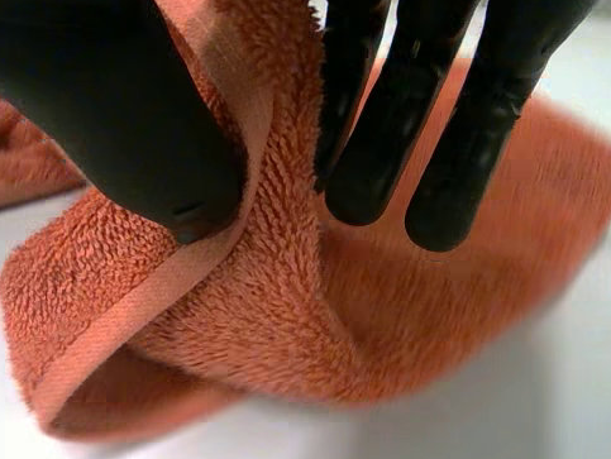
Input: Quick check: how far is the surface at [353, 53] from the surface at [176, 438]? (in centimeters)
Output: The distance is about 11.6 centimeters.
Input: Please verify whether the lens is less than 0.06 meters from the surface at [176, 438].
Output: nope
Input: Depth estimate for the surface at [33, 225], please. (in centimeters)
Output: It's roughly 21.1 centimeters from the lens.
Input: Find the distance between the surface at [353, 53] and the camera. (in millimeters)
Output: It's about 132 millimeters away.
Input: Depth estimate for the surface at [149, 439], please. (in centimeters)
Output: 13.7 centimeters, roughly.
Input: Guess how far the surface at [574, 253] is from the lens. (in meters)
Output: Estimated at 0.198 meters.
